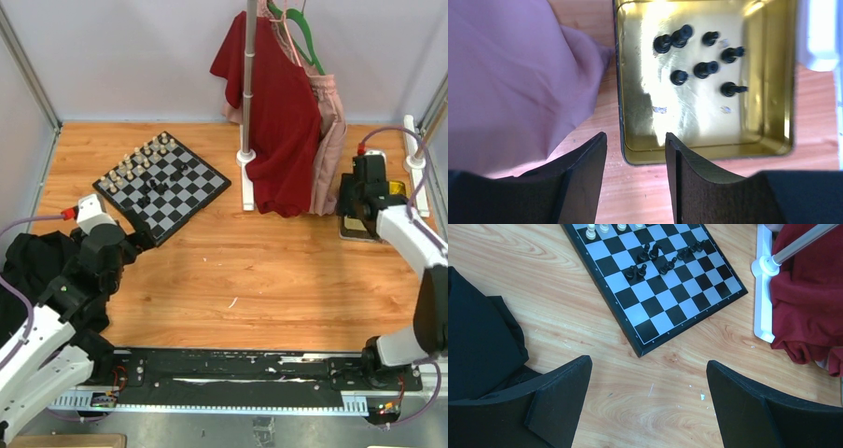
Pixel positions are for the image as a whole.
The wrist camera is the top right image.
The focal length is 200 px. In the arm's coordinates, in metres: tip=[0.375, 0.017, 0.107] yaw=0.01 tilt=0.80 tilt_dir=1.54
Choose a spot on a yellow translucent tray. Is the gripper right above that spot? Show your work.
Yellow translucent tray: pixel (770, 116)
Going straight down, the gripper lands at: (635, 122)
Gap right in the picture ≈ 0.154 m
Gap up in the picture ≈ 0.007 m
Picture right, in the arm's axes = (cos(yaw), sin(yaw)) = (cos(0.01), sin(0.01)) = (1.000, 0.010)
Picture up, in the arm's axes = (-sin(yaw), cos(yaw)) = (-0.010, 1.000)
Move = gap right · picture right + gap up · picture up = 0.154 · (1.000, 0.010) + 0.007 · (-0.010, 1.000) = (0.154, 0.009) m
New position = tip + move = (0.375, 0.017) + (0.154, 0.009) = (0.529, 0.026) m
Length of the move = √(0.154² + 0.009²) = 0.154 m
Lined up (within 0.02 m)? 0.154 ≥ 0.02, so no
